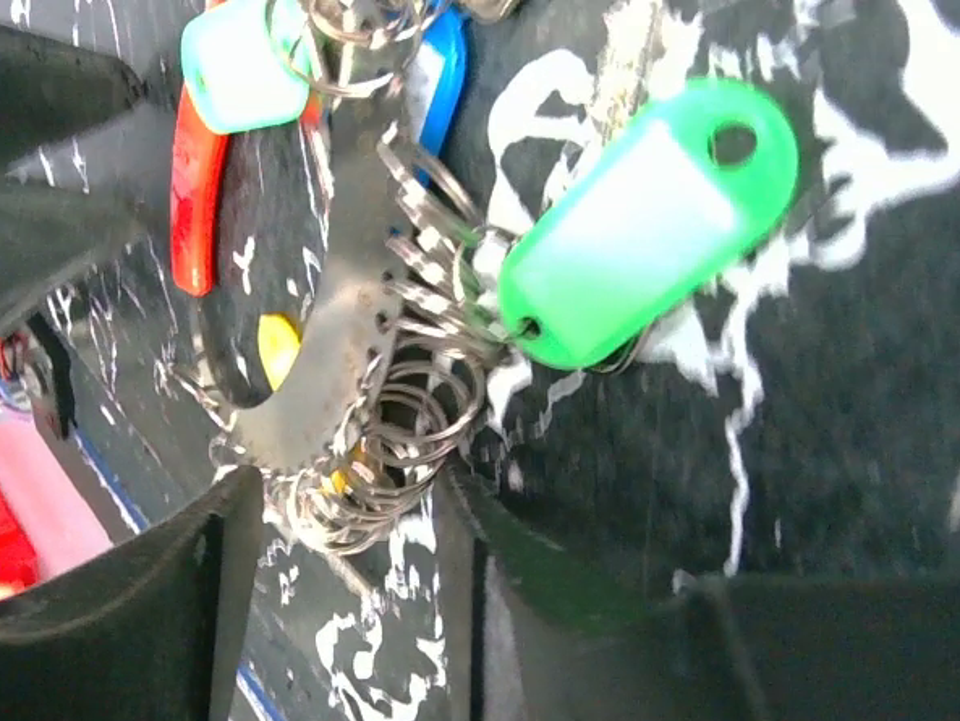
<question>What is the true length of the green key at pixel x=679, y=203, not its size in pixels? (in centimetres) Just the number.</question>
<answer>4.7</answer>
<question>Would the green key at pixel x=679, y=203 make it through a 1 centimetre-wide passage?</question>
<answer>no</answer>
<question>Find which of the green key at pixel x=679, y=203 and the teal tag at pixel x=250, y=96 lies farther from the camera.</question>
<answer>teal tag</answer>
